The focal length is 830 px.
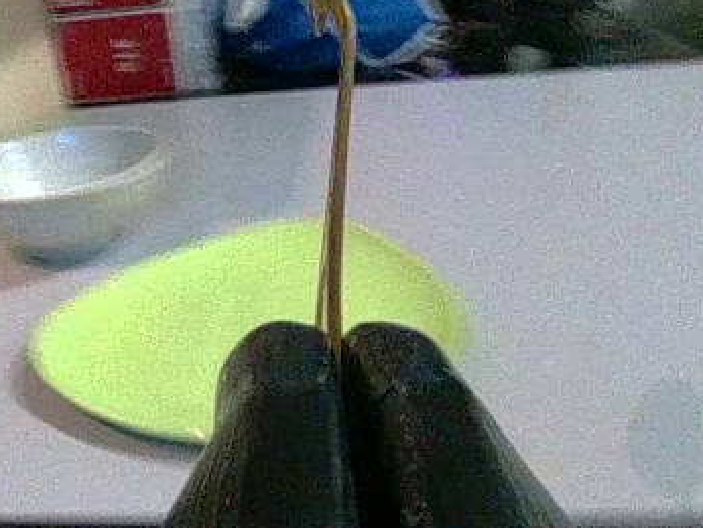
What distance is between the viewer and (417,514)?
6.4cm

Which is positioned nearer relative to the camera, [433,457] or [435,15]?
[433,457]

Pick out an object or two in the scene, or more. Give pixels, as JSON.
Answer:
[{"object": "metal utensil", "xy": [342, 116]}]

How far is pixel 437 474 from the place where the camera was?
0.220 feet

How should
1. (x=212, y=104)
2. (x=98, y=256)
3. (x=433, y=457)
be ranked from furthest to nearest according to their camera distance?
(x=212, y=104)
(x=98, y=256)
(x=433, y=457)

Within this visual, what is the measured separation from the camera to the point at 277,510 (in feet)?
0.20

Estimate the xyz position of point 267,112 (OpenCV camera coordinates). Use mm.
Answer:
(-87, -154, 840)

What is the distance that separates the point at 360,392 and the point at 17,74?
86.9 centimetres

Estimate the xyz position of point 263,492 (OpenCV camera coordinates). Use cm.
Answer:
(-0.7, 1.8, 6.3)

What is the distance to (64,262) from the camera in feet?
1.75

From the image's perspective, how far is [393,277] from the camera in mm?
457

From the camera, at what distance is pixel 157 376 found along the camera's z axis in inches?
15.35

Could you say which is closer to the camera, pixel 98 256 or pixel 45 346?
pixel 45 346

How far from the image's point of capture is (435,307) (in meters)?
0.42

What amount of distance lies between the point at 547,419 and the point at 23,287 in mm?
331

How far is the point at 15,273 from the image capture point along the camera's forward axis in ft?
1.72

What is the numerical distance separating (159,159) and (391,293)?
193 mm

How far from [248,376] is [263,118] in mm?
767
